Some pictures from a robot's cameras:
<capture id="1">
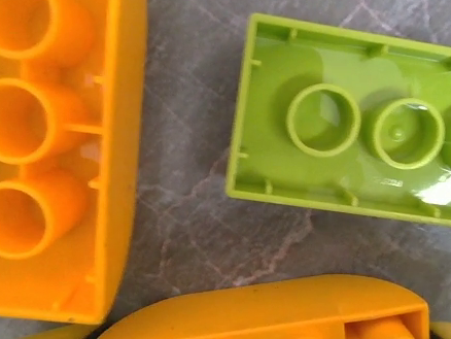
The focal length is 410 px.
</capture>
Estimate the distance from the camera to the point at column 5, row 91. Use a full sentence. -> From where the picture was taken, the point at column 5, row 91 is about 2.6 inches away.
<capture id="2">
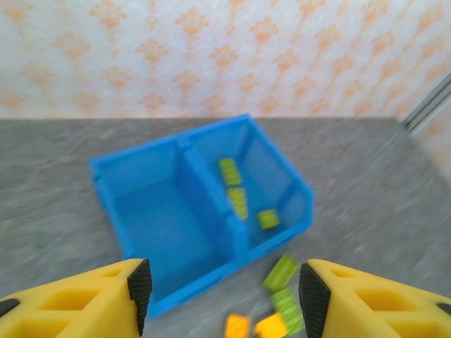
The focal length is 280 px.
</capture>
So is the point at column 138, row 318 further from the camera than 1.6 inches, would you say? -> Yes.
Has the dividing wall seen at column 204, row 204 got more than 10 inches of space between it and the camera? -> Yes.
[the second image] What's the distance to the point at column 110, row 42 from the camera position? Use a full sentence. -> The point at column 110, row 42 sits 20.0 inches from the camera.
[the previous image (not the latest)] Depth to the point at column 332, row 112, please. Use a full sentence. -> The camera sees the point at column 332, row 112 at a depth of 3.1 inches.
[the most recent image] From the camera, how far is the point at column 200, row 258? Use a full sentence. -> The distance from the camera to the point at column 200, row 258 comes out to 18.5 inches.
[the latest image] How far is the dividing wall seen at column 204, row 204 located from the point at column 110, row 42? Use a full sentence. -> The direct distance between the dividing wall seen at column 204, row 204 and the point at column 110, row 42 works out to 13.6 inches.
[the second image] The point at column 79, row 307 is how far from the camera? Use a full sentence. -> The point at column 79, row 307 appears at a camera distance of 2.8 inches.
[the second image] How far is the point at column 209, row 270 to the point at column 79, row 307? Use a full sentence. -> A string stretched from the point at column 209, row 270 to the point at column 79, row 307 would measure 16.3 inches.
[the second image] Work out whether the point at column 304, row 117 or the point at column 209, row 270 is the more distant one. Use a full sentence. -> Given the point at column 304, row 117 and the point at column 209, row 270, the farther one from the lens is the point at column 304, row 117.
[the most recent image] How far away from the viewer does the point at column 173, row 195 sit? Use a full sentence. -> The picture puts the point at column 173, row 195 at a depth of 20.9 inches.
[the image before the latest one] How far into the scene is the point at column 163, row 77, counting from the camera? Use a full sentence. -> In camera coordinates, the point at column 163, row 77 has a depth of 3.3 inches.
